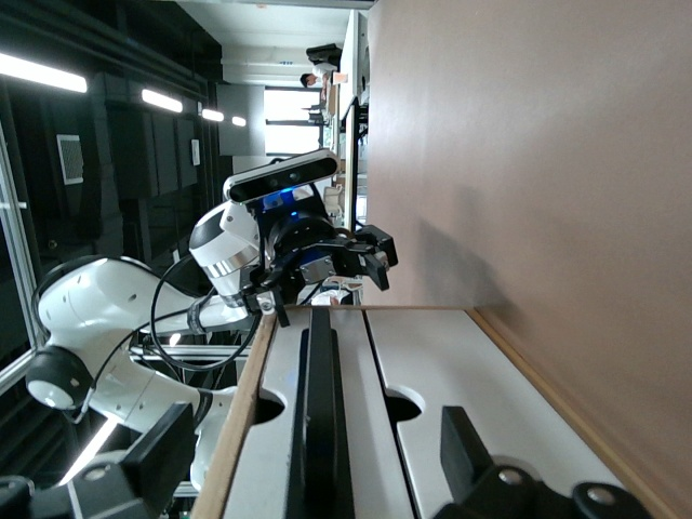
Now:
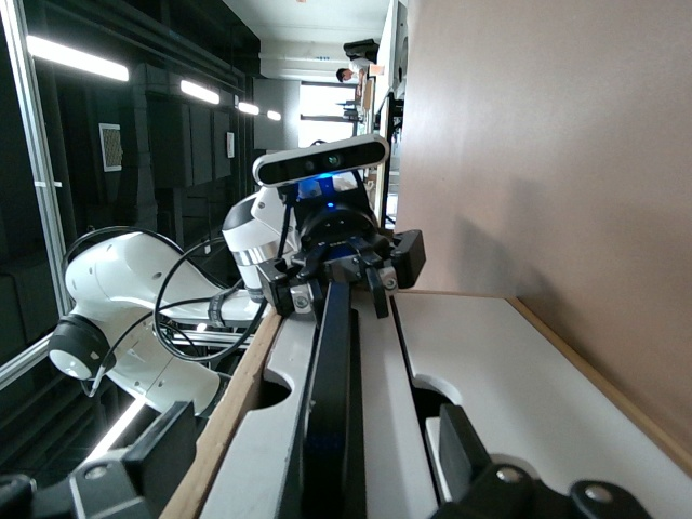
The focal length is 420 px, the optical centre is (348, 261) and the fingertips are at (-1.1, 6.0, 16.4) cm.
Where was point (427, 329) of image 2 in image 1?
[395, 343]
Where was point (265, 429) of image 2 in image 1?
[267, 440]
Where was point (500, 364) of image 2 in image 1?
[457, 372]
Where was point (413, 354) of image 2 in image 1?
[385, 367]
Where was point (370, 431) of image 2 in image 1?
[352, 437]
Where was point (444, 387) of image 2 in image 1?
[412, 395]
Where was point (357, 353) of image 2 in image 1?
[337, 369]
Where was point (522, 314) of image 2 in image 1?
[477, 323]
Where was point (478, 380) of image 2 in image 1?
[440, 388]
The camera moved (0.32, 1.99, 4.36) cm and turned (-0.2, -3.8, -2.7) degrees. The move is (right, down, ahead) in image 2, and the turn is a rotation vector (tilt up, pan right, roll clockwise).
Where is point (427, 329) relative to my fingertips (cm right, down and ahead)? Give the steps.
In image 1: (395, 343)
Lens distortion: small
Without the rotation = (395, 343) rotated by (0.2, 3.8, 2.7) degrees = (419, 345)
Parallax in y = 345 − 329 = 16 px
Pixels from centre = 345 − 261 = 84 px
Depth = (focal length × move down − pixels from centre × move ahead) / parallax = (420 × 1.99 − 84 × 4.36) / 16 = (835.8 − 366.24) / 16 = 469.56 / 16 = 29.3 cm
Right of the camera = (x − centre x) × depth / focal length = (427 − 348) × 29.3 / 420 = 5.5 cm
Down from the camera = (y − centre y) × depth / focal length = (329 − 261) × 29.3 / 420 = 4.7 cm
From the fingertips = (right, down, depth) − fingertips = (5.5, 4.7, 29.3) − (-1.1, 6.0, 16.4) = (6.6, -1.3, 12.9) cm
Between the fingers? no
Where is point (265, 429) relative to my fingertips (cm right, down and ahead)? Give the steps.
In image 1: (267, 440)
Lens distortion: small
Without the rotation = (267, 440) rotated by (0.2, 3.8, 2.7) degrees = (287, 433)
Parallax in x = 287 − 265 = 22 px
Pixels from centre = 287 − 348 = -61 px
Depth = (focal length × move right − pixels from centre × move ahead) / parallax = (420 × 0.32 − (-61) × 4.36) / 22 = (134.4 − (-265.96)) / 22 = 400.36 / 22 = 18.2 cm
Right of the camera = (x − centre x) × depth / focal length = (265 − 348) × 18.2 / 420 = -3.6 cm
Down from the camera = (y − centre y) × depth / focal length = (429 − 261) × 18.2 / 420 = 7.3 cm
From the fingertips = (right, down, depth) − fingertips = (-3.6, 7.3, 18.2) − (-1.1, 6.0, 16.4) = (-2.5, 1.3, 1.8) cm
Between the fingers? no
